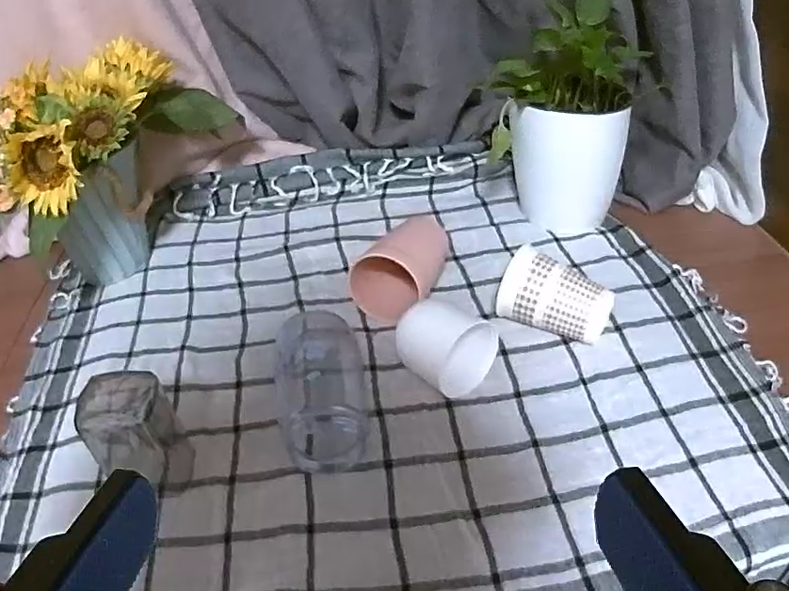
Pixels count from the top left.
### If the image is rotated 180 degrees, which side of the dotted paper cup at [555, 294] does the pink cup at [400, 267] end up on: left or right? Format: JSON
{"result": "right"}

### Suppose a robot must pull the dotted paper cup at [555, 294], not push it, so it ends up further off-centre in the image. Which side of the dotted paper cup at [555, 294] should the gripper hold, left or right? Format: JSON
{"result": "right"}

